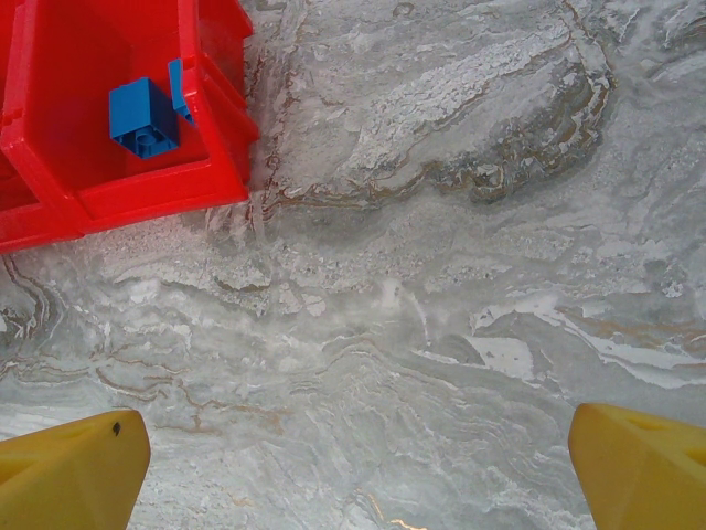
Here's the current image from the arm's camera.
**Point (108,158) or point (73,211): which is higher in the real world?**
point (73,211)

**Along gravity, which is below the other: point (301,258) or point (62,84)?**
point (301,258)

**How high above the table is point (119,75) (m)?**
0.018 metres

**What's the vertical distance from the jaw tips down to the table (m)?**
0.147 metres

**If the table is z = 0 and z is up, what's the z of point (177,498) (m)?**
0.000 metres

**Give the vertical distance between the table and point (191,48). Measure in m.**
0.080 metres

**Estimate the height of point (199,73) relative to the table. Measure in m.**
0.077 metres

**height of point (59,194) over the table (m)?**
0.054 metres

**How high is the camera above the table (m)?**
0.243 metres

